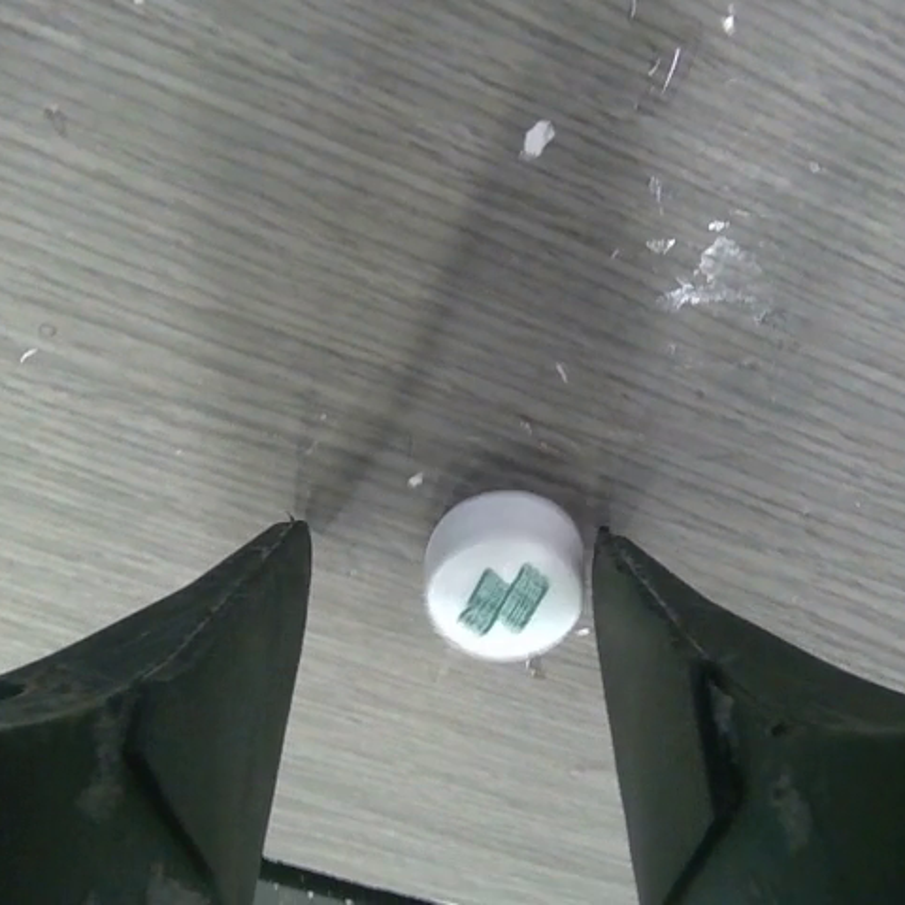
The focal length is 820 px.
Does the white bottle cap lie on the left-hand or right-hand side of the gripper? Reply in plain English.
From what I can see, right.
